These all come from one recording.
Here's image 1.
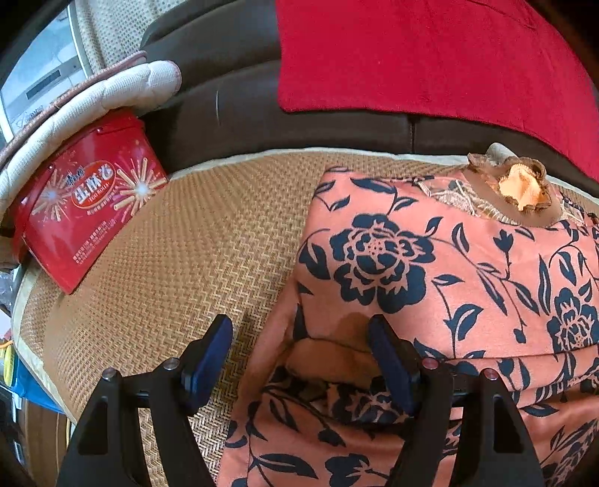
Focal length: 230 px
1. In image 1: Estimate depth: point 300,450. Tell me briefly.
The scene depth at point 300,450 is 3.4 in.
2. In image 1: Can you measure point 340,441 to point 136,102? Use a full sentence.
Taking depth into account, point 340,441 and point 136,102 are 19.5 in apart.
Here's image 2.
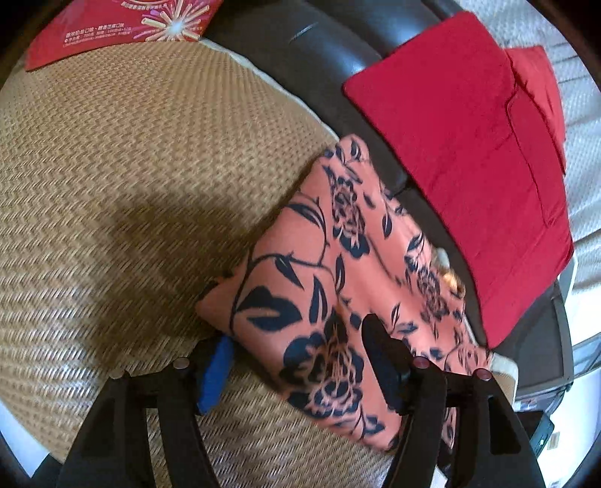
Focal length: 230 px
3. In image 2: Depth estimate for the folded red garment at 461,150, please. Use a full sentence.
The photo places the folded red garment at 461,150 at a depth of 13.3 in.
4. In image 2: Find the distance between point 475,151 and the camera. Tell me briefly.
In camera coordinates, point 475,151 has a depth of 13.1 in.
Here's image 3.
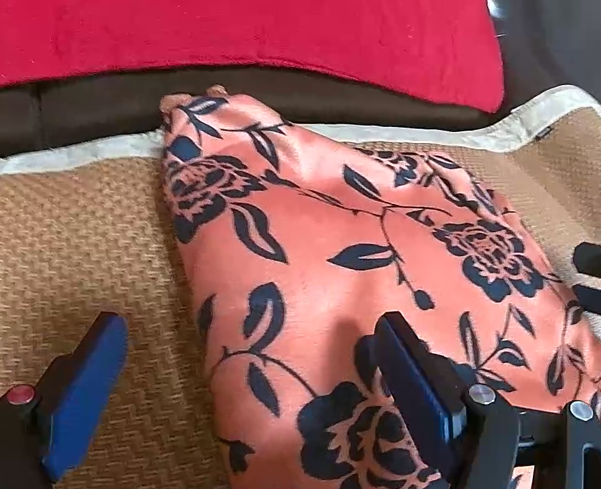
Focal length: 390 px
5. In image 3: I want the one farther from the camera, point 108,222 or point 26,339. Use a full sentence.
Seen from the camera, of point 108,222 and point 26,339 the further one is point 108,222.
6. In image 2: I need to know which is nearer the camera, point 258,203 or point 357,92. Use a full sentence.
From the camera's viewpoint, the closer of point 258,203 and point 357,92 is point 258,203.
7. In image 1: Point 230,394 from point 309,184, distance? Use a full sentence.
Point 309,184 lies at a distance from point 230,394 of about 8.2 in.
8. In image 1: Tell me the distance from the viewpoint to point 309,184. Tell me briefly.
The z-distance from the camera to point 309,184 is 9.3 in.
